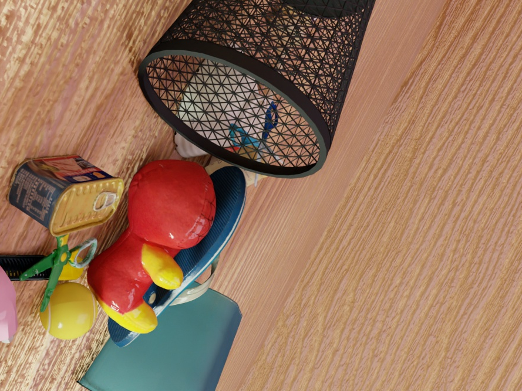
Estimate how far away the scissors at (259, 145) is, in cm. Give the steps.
Opposite edges: (229, 124), (257, 183)
Actual size across the line of sight: about 8.9 cm
Apparent size = sqrt((257 - 229)^2 + (183 - 124)^2) = 65 px
Focal length: about 540 px
Distance from the camera = focal length * actual size / apparent size = 540 * 8.9 / 65 = 73.9 cm
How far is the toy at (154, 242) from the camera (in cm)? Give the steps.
Opposite edges: (194, 163), (114, 321)
Actual size across the line of sight: about 22.1 cm
Apparent size = sqrt((194 - 114)^2 + (321 - 163)^2) = 177 px
Distance from the camera = focal length * actual size / apparent size = 540 * 22.1 / 177 = 67.4 cm
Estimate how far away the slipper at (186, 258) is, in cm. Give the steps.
Opposite edges: (241, 170), (118, 346)
Actual size across the line of sight: about 28.7 cm
Apparent size = sqrt((241 - 118)^2 + (346 - 170)^2) = 215 px
Distance from the camera = focal length * actual size / apparent size = 540 * 28.7 / 215 = 72.1 cm
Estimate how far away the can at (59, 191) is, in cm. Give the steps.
Opposite edges: (8, 194), (122, 194)
Actual size across the line of sight: about 11.0 cm
Apparent size = 122 - 8 = 114 px
Distance from the camera = focal length * actual size / apparent size = 540 * 11.0 / 114 = 52.1 cm
